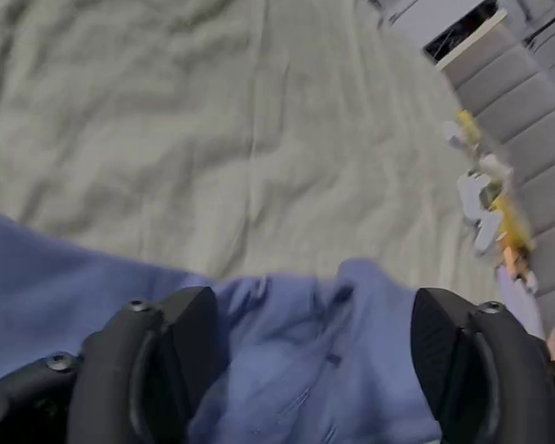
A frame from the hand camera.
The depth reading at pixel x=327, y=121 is 32.7 centimeters.
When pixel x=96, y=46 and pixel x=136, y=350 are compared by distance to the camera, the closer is pixel x=136, y=350.
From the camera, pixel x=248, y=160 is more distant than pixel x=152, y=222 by 6.4 centimeters.
